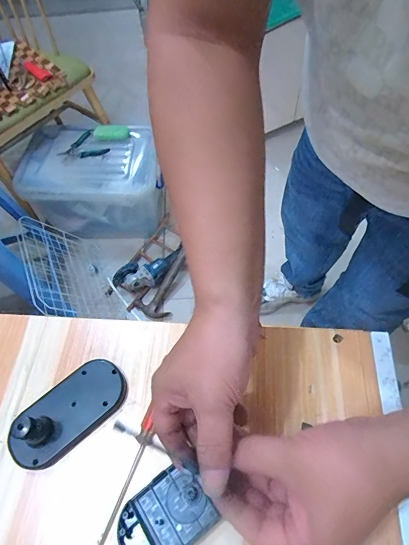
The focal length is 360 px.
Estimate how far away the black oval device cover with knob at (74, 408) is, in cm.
36.9
